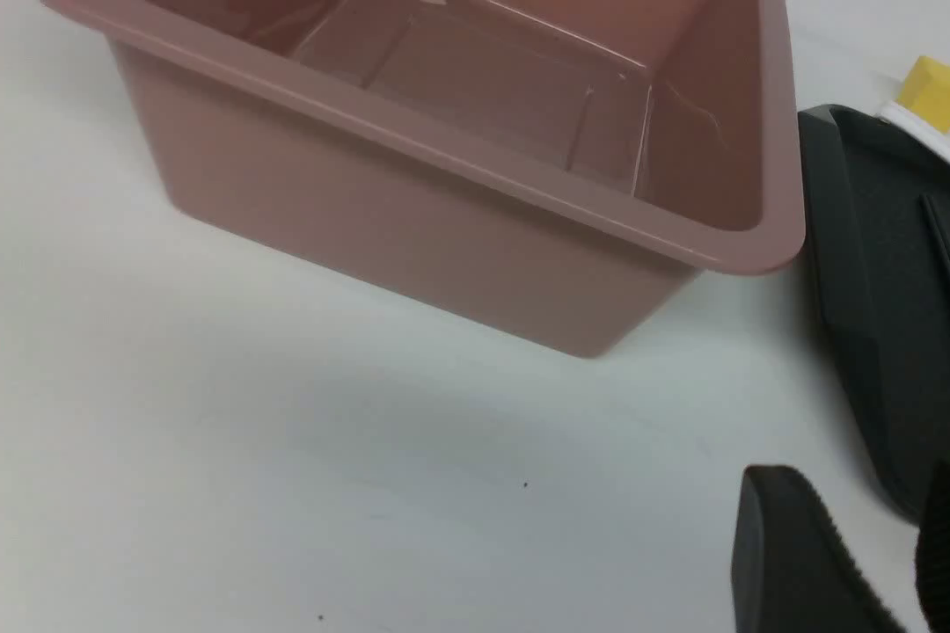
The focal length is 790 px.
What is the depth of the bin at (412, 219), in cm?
25.1
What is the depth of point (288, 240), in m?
0.27
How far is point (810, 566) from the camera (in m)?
0.09
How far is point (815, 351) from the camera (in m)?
0.34
